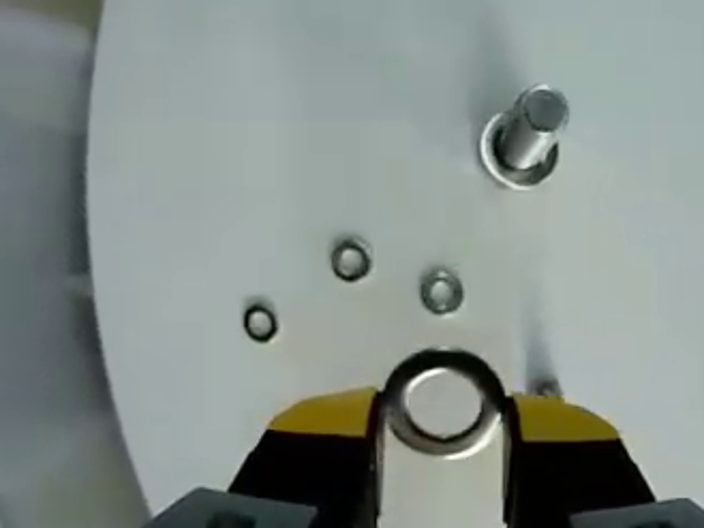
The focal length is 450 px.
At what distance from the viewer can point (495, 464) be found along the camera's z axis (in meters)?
0.194

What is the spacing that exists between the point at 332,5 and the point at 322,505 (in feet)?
0.736

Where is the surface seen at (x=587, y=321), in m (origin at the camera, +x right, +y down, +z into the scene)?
(0.105, 0.029, 0.186)

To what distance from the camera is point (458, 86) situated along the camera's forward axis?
0.197 meters

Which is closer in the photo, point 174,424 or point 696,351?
point 696,351

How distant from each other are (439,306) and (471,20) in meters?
0.141

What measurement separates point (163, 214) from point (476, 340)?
0.555ft

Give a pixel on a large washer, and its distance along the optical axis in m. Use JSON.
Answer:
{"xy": [441, 360], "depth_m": 0.127}

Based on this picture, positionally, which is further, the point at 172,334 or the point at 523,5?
the point at 172,334

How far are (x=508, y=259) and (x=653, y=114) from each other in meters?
0.105

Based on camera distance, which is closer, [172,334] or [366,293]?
[366,293]

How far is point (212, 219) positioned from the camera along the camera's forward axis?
0.727 feet

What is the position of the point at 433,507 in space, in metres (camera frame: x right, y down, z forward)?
(0.035, 0.122, 0.200)

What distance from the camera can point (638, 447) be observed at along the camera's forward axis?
0.180 meters

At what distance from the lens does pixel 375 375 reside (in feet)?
0.673

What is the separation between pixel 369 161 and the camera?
20.6cm

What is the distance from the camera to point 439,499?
0.655 ft

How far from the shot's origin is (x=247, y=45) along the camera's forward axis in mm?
219
